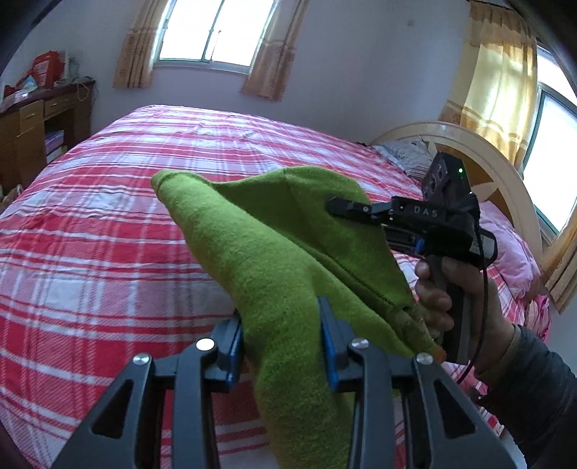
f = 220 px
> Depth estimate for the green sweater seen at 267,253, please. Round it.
Approx. 11 centimeters.
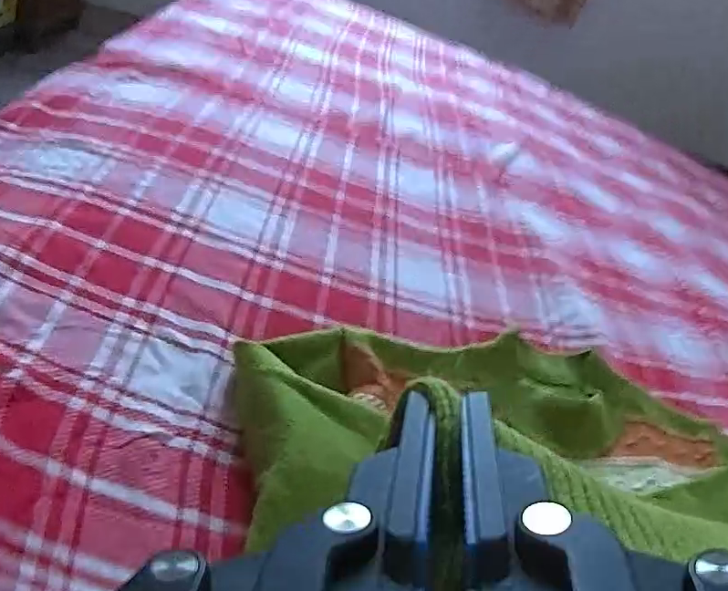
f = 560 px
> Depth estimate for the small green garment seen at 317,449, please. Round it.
Approx. 27 centimeters.
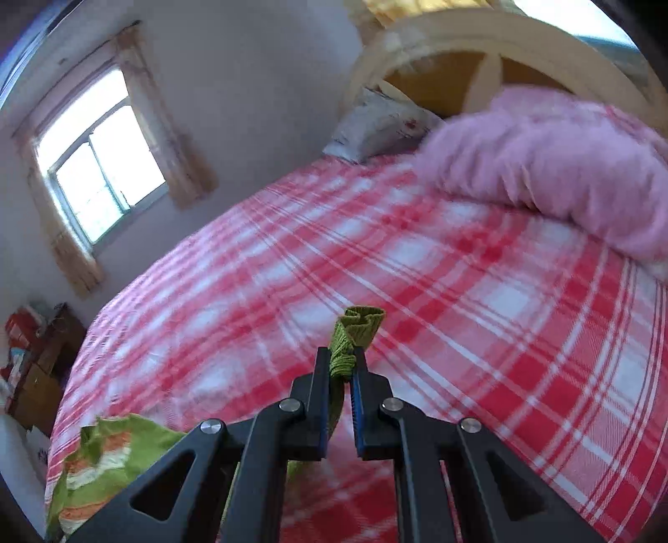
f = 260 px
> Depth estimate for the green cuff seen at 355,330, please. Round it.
Approx. 13 centimeters.
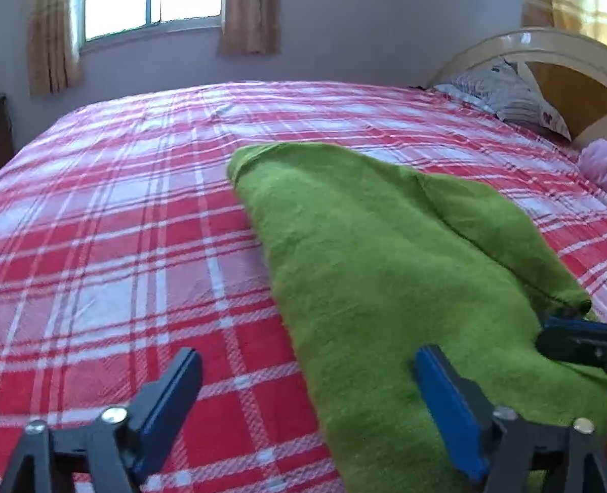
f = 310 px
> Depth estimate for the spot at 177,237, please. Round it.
Approx. 23 centimeters.
